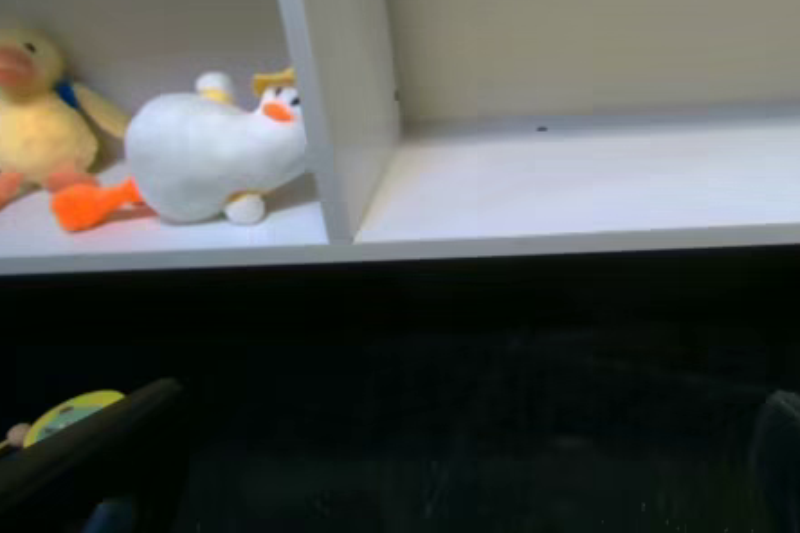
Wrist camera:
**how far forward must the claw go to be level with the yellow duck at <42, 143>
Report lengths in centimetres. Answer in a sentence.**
The remaining forward travel before the fingers are even with the yellow duck at <42, 143> is 30.2 centimetres.

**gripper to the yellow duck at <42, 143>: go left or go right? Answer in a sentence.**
The yellow duck at <42, 143> lies to the gripper's left.

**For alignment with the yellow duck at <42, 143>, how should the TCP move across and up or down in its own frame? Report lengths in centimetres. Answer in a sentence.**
To line the gripper up with the yellow duck at <42, 143> in its own frame, it should move 30.6 centimetres left and 7.5 centimetres down.

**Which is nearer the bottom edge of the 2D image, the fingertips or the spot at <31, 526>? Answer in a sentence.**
The spot at <31, 526> is closer to the bottom edge than the fingertips.

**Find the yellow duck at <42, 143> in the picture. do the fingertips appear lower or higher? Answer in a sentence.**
In the picture, the fingertips appear lower than the yellow duck at <42, 143>.

